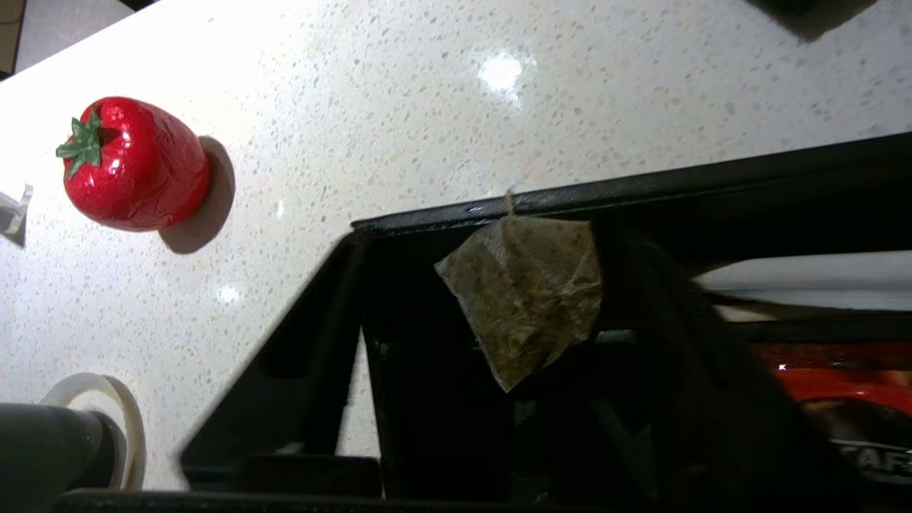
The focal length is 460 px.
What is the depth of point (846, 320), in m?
0.110
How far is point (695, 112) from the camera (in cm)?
19.5
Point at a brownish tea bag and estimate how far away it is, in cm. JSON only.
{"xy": [523, 293], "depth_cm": 11.2}
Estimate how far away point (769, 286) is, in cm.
12.1
